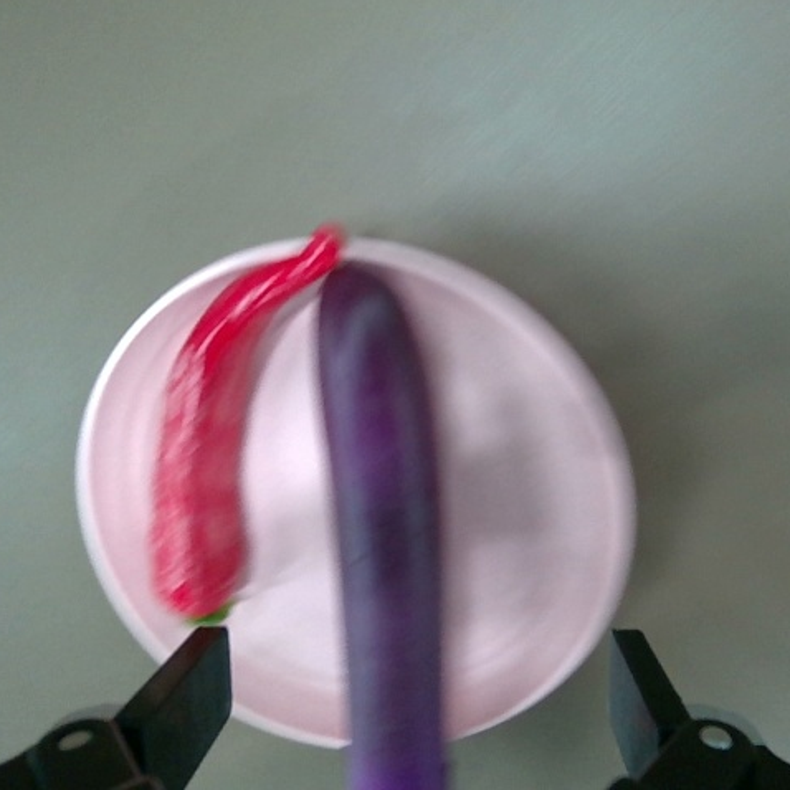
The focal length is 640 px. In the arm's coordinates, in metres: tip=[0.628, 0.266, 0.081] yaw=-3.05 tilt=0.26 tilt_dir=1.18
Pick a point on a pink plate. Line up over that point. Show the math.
Pink plate: at (524, 493)
Spot straight below the gripper: (462, 494)
Error right in the picture ~ 0.023 m
Error up in the picture ~ 0.002 m
Picture right, in the arm's axes = (cos(yaw), sin(yaw)) = (cos(-3.05), sin(-3.05)) = (-0.996, -0.091)
Picture up, in the arm's axes = (-sin(yaw), cos(yaw)) = (0.091, -0.996)
Move = error right * picture right + error up * picture up = 0.023 * (-0.996, -0.091) + 0.002 * (0.091, -0.996) = (-0.023, -0.004) m
Target = tip + move = (0.628, 0.266) + (-0.023, -0.004) = (0.605, 0.262) m
Length of the move = sqrt((-0.023)**2 + (-0.004)**2) = 0.023 m
Already lined up (within 0.02 m)? 0.023 >= 0.02, so no
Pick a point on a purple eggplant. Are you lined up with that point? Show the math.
Purple eggplant: at (377, 493)
Spot straight below the gripper: (462, 494)
Error right in the picture ~ -0.024 m
Error up in the picture ~ 0.015 m
Picture right, in the arm's axes = (cos(yaw), sin(yaw)) = (cos(-3.05), sin(-3.05)) = (-0.996, -0.091)
Picture up, in the arm's axes = (-sin(yaw), cos(yaw)) = (0.091, -0.996)
Move = error right * picture right + error up * picture up = -0.024 * (-0.996, -0.091) + 0.015 * (0.091, -0.996) = (0.025, -0.013) m
Target = tip + move = (0.628, 0.266) + (0.025, -0.013) = (0.653, 0.253) m
Length of the move = sqrt(0.025**2 + (-0.013)**2) = 0.028 m
Lined up (within 0.02 m)? 0.028 >= 0.02, so no
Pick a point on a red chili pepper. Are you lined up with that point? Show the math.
Red chili pepper: at (204, 476)
Spot straight below the gripper: (462, 494)
Error right in the picture ~ -0.091 m
Error up in the picture ~ 0.013 m
Picture right, in the arm's axes = (cos(yaw), sin(yaw)) = (cos(-3.05), sin(-3.05)) = (-0.996, -0.091)
Picture up, in the arm's axes = (-sin(yaw), cos(yaw)) = (0.091, -0.996)
Move = error right * picture right + error up * picture up = -0.091 * (-0.996, -0.091) + 0.013 * (0.091, -0.996) = (0.092, -0.005) m
Target = tip + move = (0.628, 0.266) + (0.092, -0.005) = (0.720, 0.261) m
Length of the move = sqrt(0.092**2 + (-0.005)**2) = 0.092 m
Lined up (within 0.02 m)? 0.092 >= 0.02, so no
